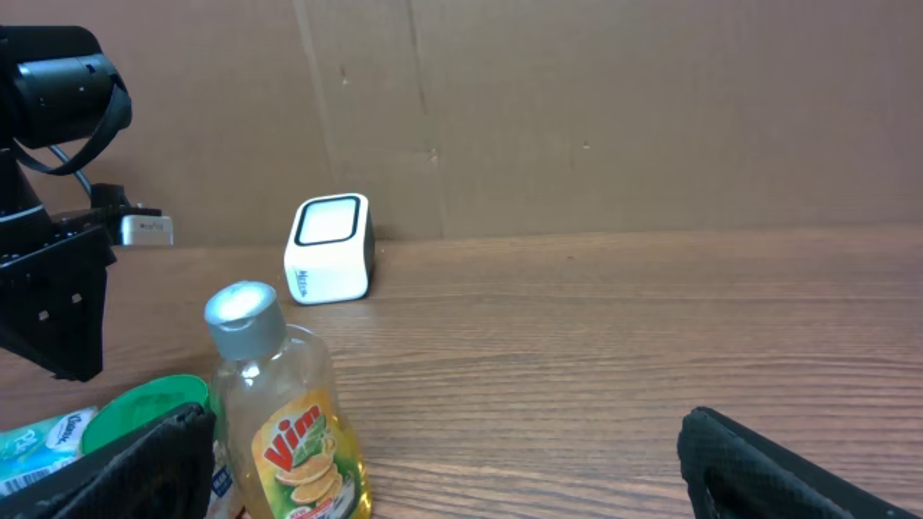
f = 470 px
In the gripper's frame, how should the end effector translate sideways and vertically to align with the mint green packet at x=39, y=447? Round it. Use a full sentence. Move the gripper 30 cm to the left and 19 cm down.
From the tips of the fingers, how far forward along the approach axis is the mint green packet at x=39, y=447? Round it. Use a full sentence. In the gripper's forward direction, the gap from the tips to the mint green packet at x=39, y=447 measures 17 cm.
